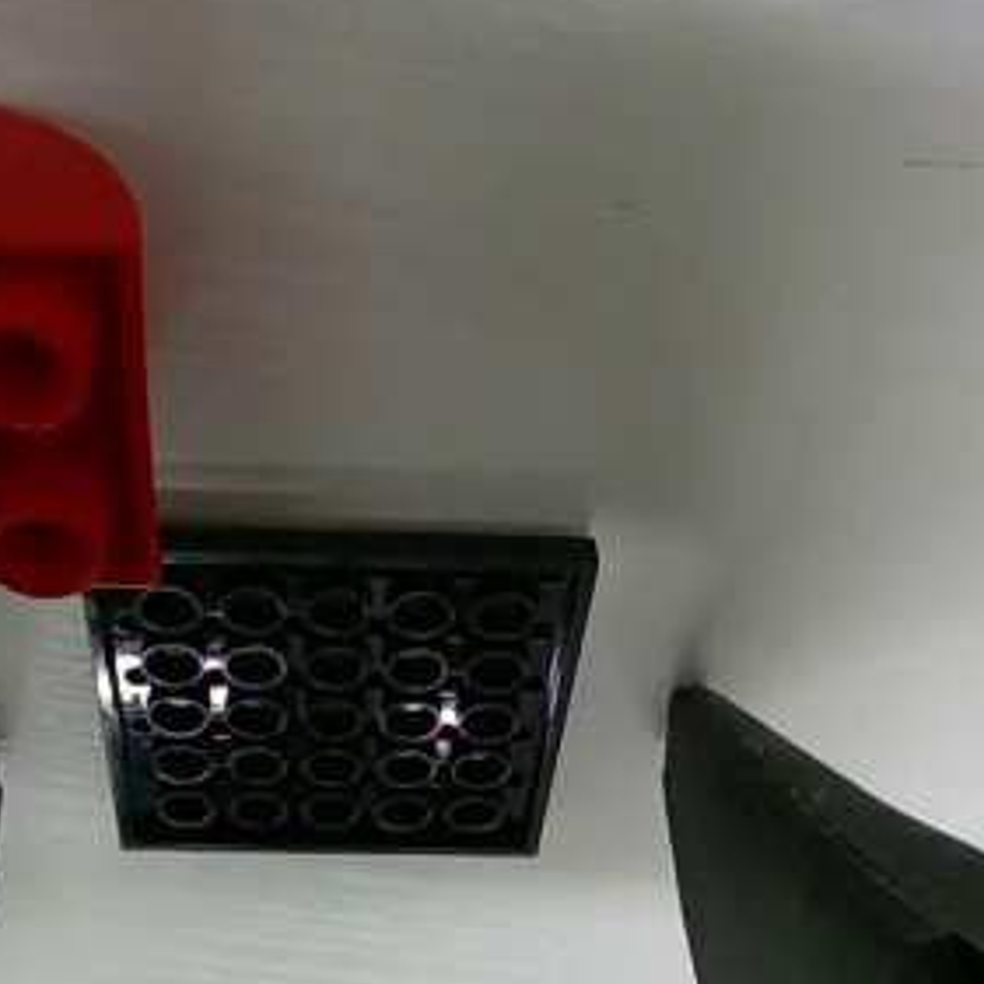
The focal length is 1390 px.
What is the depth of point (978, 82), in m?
0.10
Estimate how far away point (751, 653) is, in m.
0.15
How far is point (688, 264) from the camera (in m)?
0.11
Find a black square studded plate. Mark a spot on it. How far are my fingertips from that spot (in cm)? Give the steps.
Where the fingertips would meet: at (329, 725), depth: about 14.9 cm
Black square studded plate: at (320, 691), depth: about 14.4 cm
Ahead = object depth - fingertip depth = 14.4 - 14.9 = -0.5 cm
Right of the fingertips: about -0.1 cm
Down from the fingertips: about -0.4 cm
Straight-line distance = sqrt(ahead^2 + right^2 + down^2) = sqrt((-0.5)^2 + (-0.1)^2 + (-0.4)^2) = 0.6 cm
